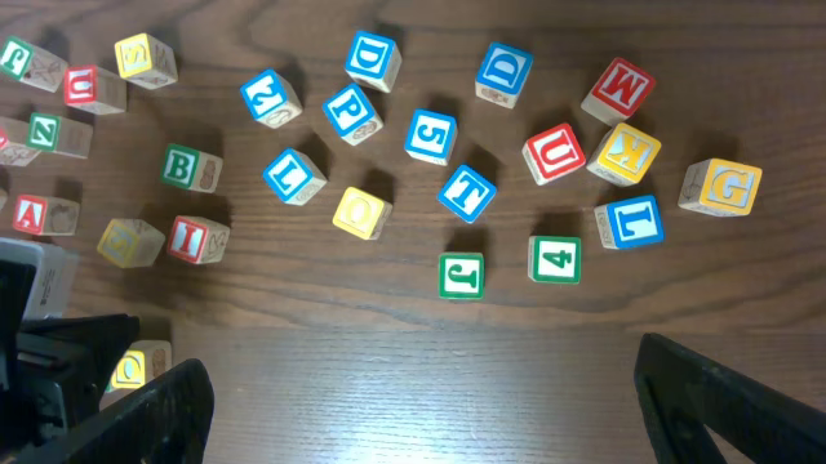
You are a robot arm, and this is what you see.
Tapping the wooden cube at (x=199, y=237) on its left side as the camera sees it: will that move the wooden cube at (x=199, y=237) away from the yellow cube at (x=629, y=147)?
no
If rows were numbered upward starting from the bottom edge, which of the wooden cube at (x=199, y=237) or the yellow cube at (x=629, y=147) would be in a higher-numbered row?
the yellow cube
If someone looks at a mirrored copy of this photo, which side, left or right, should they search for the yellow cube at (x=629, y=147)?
left
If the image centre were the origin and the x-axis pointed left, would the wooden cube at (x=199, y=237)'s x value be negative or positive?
positive
